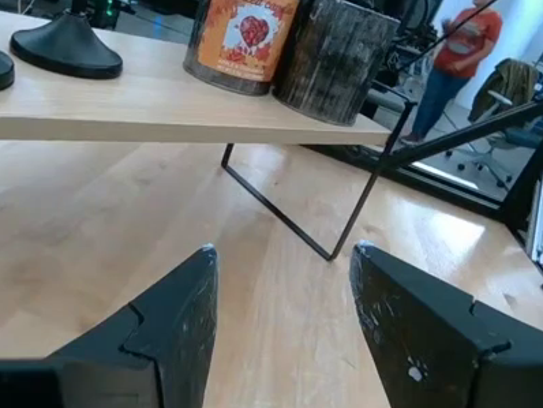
Give the straight-line distance between the black candle stick holder at [63, 48] and the tool tip.
(A) 0.420 m
(B) 0.213 m
(B) 0.213 m
